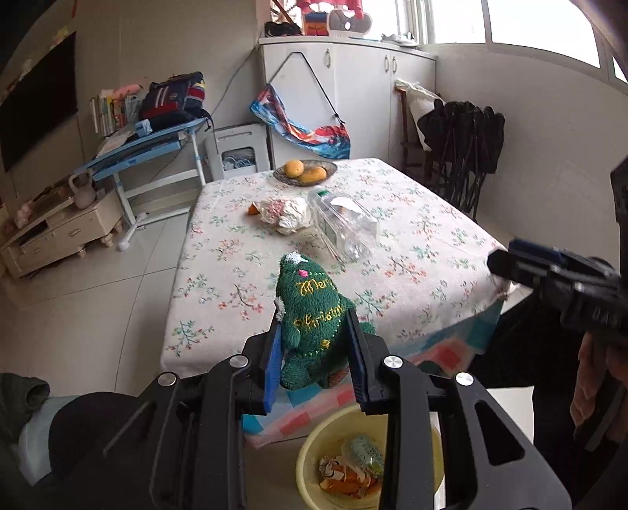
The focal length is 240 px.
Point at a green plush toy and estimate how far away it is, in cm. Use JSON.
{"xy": [310, 305], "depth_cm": 10.4}
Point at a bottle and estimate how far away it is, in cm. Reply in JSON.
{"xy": [349, 231], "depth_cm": 28.5}
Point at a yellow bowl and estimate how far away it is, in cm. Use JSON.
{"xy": [349, 422], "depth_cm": 32.1}
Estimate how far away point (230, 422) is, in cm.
5.0
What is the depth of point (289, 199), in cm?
38.4
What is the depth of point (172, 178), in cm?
125.9
